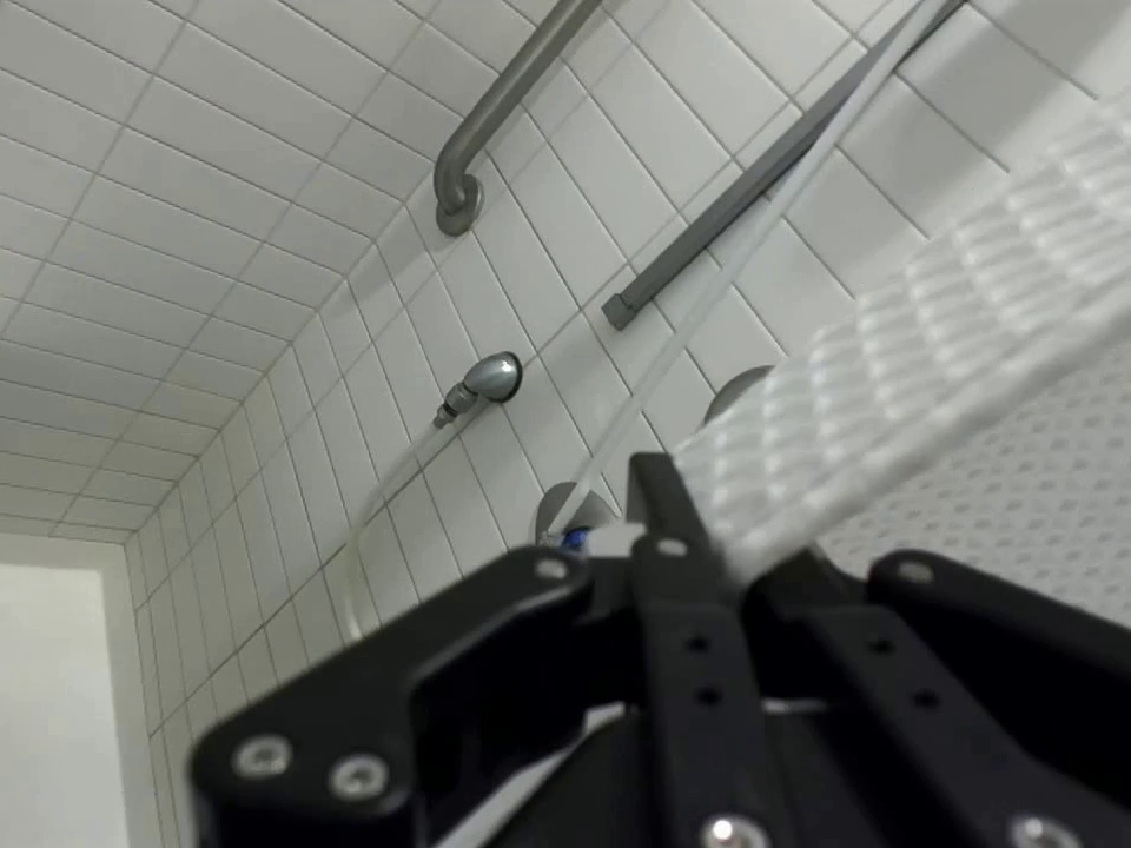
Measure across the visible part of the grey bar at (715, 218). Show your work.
True span ≈ 33.9 cm
Endpoints: (609, 321), (864, 76)
Apparent span = √((864 − 609)² + (321 − 76)²) = 354 px
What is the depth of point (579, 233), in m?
1.042
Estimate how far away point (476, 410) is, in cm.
110.7
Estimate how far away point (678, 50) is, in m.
0.995
